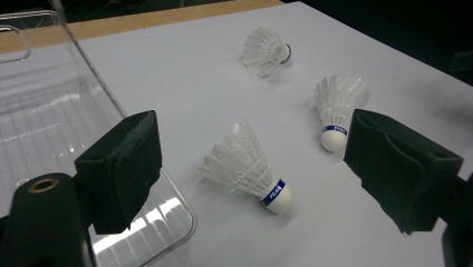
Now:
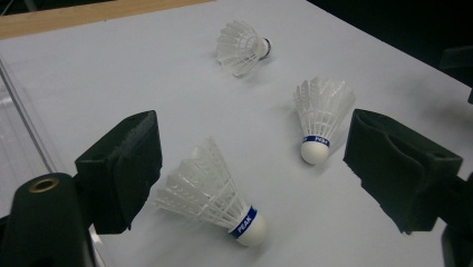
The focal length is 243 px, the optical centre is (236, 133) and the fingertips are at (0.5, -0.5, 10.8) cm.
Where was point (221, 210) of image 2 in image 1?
[256, 179]
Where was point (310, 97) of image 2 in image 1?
[329, 92]
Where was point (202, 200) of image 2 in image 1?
[241, 169]
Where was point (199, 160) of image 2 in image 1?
[238, 135]
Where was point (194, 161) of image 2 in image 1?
[235, 135]
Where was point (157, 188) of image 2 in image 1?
[204, 156]
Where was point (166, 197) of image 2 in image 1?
[211, 164]
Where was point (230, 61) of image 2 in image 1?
[254, 64]
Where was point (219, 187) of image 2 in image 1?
[254, 159]
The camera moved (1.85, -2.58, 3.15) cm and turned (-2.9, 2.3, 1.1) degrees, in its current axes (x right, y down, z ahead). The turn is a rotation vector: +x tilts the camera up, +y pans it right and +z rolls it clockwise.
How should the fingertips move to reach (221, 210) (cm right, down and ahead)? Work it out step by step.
In image 1: (256, 179)
Lens distortion: small
Without the rotation = (256, 179) rotated by (2.9, -2.3, -1.1) degrees = (247, 166)
Disparity in y = 166 - 210 = -44 px
Pixels from centre = 166 - 133 = 33 px
Depth = (focal length * move down - pixels from centre * move ahead) / disparity = (243 * (-2.58) - 33 * 3.15) / (-44) = (-626.94 - 103.95) / (-44) = -730.89 / (-44) = 16.6 cm
Right of the camera = (x - centre x) * depth / focal length = (221 - 236) * 16.6 / 243 = -1.0 cm
Down from the camera = (y - centre y) * depth / focal length = (210 - 133) * 16.6 / 243 = 5.3 cm
From the fingertips = (right, down, depth) - fingertips = (-1.0, 5.3, 16.6) - (0.5, -0.5, 10.8) = (-1.5, 5.8, 5.8) cm
If I closed now, would that point be between the fingertips? no
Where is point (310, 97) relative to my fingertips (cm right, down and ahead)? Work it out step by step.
In image 1: (329, 92)
Lens distortion: small
Without the rotation = (329, 92) rotated by (2.9, -2.3, -1.1) degrees = (318, 78)
Disparity in y = 78 - 97 = -19 px
Pixels from centre = 78 - 133 = -55 px
Depth = (focal length * move down - pixels from centre * move ahead) / disparity = (243 * (-2.58) - (-55) * 3.15) / (-19) = (-626.94 - (-173.25)) / (-19) = -453.69 / (-19) = 23.9 cm
Right of the camera = (x - centre x) * depth / focal length = (310 - 236) * 23.9 / 243 = 7.3 cm
Down from the camera = (y - centre y) * depth / focal length = (97 - 133) * 23.9 / 243 = -3.5 cm
From the fingertips = (right, down, depth) - fingertips = (7.3, -3.5, 23.9) - (0.5, -0.5, 10.8) = (6.8, -3.0, 13.1) cm
If I closed now, would that point be between the fingertips? no
